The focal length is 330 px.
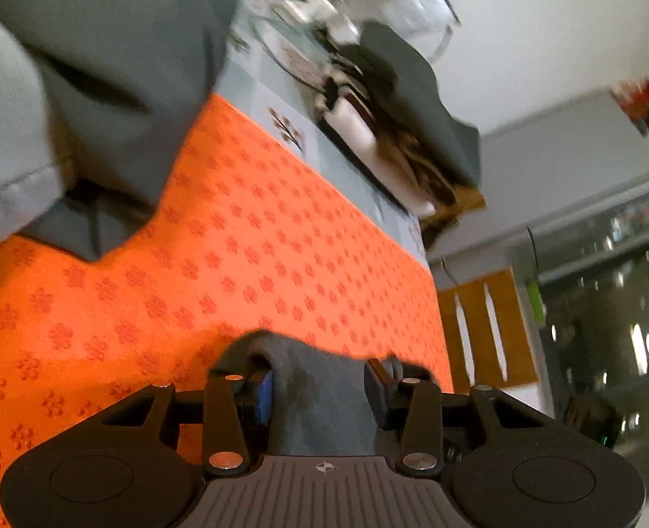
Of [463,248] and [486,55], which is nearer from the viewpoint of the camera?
[486,55]

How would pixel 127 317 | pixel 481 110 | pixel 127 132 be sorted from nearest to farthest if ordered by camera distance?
1. pixel 127 132
2. pixel 127 317
3. pixel 481 110

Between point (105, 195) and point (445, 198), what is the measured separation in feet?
1.57

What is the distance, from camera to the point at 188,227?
7.49 inches

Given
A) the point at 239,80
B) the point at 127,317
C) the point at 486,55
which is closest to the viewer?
the point at 127,317

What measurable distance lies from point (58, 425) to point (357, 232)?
1.100 feet

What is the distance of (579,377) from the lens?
1.32 m

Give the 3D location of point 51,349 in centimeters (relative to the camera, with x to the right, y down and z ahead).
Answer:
(-11.7, 3.4, 10.2)

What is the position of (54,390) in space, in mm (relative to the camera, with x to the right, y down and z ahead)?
(-114, 50, 96)

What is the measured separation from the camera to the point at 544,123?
1.14 meters

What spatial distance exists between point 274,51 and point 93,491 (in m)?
0.51

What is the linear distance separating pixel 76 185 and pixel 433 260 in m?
1.35

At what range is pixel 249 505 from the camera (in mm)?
44

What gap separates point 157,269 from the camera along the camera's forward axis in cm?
16.3

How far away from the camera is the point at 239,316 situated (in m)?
0.20

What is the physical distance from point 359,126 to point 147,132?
33.1 centimetres

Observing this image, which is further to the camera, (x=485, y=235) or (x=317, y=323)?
(x=485, y=235)

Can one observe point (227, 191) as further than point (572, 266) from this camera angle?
No

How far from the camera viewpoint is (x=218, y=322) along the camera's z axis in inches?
7.25

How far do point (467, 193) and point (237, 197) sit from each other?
98.0 centimetres

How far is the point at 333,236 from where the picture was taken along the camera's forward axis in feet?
1.08

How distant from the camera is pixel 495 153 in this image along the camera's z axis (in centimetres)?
127.3

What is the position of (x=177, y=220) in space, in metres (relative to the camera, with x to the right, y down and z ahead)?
(-0.088, -0.027, 0.186)
